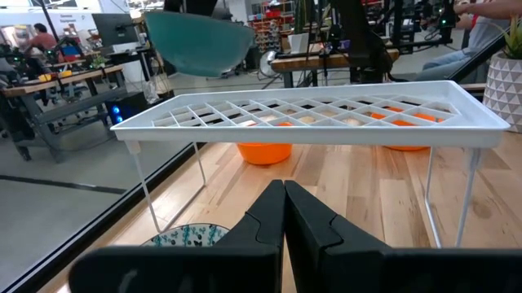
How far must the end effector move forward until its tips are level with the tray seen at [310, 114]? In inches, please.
6.2 in
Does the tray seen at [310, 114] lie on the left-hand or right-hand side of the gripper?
Right
